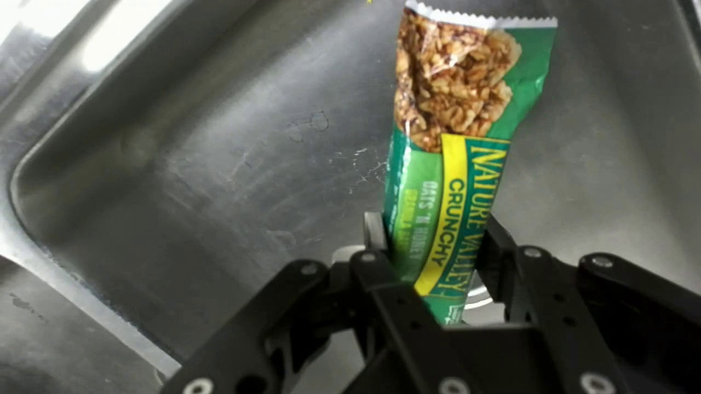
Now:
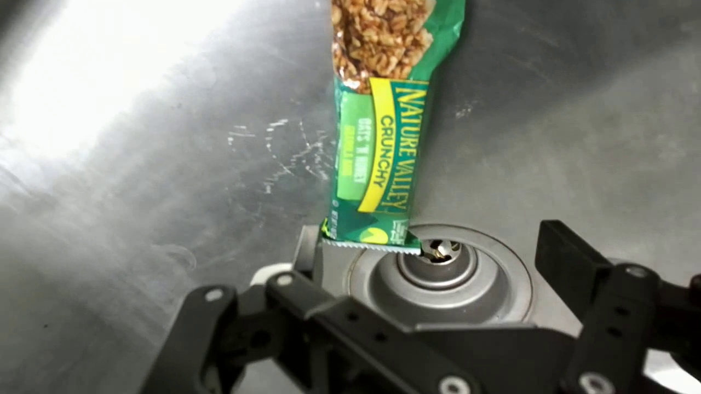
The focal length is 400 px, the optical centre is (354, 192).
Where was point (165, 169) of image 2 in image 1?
[285, 179]
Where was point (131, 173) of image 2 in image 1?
[263, 182]
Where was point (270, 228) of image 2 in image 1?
[348, 217]
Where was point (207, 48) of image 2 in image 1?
[324, 108]
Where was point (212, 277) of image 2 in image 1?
[304, 253]
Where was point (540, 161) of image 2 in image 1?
[519, 170]
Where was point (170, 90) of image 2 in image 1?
[297, 131]
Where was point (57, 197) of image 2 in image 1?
[211, 199]
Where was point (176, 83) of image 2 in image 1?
[302, 128]
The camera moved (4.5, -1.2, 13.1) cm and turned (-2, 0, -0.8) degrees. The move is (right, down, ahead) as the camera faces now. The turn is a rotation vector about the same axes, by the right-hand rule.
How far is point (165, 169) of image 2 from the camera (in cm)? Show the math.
Same point in image 1: (285, 179)
Lens distortion: small
With the camera's turn undone = (285, 179) rotated by (2, 0, 0.8) degrees = (285, 164)
Shift in x = 285 − 165 = 120 px
Pixels from centre = 285 − 354 = -69 px
Depth = (focal length × move right − pixels from centre × move ahead) ÷ shift = (400 × 4.5 − (-69) × 13.1) ÷ 120 = (1800 − (-903.9)) ÷ 120 = 2703.9 ÷ 120 = 22.5 cm
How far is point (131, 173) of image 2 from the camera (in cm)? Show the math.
Same point in image 1: (263, 182)
Lens distortion: small
With the camera's turn undone = (263, 182) rotated by (2, 0, 0.8) degrees = (263, 167)
Shift in x = 263 − 131 = 132 px
Pixels from centre = 263 − 354 = -91 px
Depth = (focal length × move right − pixels from centre × move ahead) ÷ shift = (400 × 4.5 − (-91) × 13.1) ÷ 132 = (1800 − (-1192.1)) ÷ 132 = 2992.1 ÷ 132 = 22.7 cm
